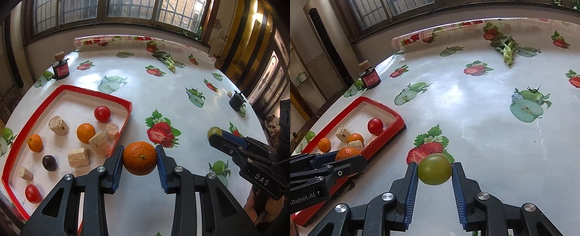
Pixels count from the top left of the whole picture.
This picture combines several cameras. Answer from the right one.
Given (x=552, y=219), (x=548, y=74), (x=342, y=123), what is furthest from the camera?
(x=342, y=123)

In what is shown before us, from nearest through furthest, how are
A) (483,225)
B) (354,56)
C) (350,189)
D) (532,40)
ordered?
(483,225)
(350,189)
(532,40)
(354,56)

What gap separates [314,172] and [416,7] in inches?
71.53

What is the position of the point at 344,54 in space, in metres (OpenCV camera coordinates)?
(-1.148, -0.824, 1.655)

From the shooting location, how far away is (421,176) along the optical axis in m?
0.11

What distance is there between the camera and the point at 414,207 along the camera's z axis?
17.2cm

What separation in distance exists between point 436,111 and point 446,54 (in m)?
0.30

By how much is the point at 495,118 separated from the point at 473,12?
1.22 metres

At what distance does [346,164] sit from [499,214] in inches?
5.89

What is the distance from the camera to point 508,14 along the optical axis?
94.0 centimetres

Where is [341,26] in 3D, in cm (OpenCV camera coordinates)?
(-124.4, -125.9, 158.6)

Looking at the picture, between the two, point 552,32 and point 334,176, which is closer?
point 334,176

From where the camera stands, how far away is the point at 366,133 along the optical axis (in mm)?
308

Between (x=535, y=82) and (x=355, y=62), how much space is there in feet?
6.96

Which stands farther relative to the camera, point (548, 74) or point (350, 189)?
point (548, 74)

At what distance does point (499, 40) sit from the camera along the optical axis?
1.410 ft

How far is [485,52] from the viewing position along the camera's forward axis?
1.472 ft

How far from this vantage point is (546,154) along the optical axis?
0.17 meters

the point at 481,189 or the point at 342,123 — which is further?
the point at 342,123

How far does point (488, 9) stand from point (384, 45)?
1.25 m

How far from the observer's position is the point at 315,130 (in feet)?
1.28

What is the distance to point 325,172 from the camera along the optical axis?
11.2 centimetres

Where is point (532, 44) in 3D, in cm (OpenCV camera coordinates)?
(32.7, -25.2, 41.5)
